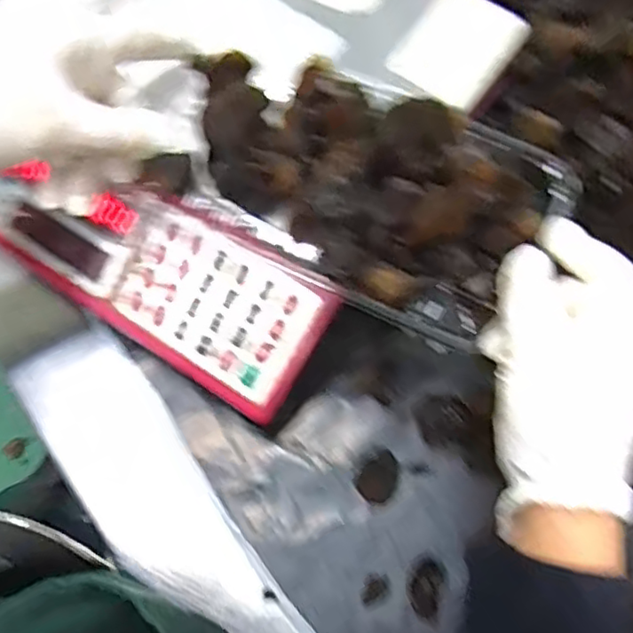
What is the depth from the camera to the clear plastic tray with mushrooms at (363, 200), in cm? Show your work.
Edge pixels: (193, 65), (538, 225)
Real size across the line of sight ≈ 20.7 cm
Size in pixels = sqrt((538 - 193)^2 + (225 - 65)^2) = 380 px
Focal length ≈ 640 px
Depth = focal length * real size / size in pixels = 640 * 20.7 / 380 = 34.9 cm
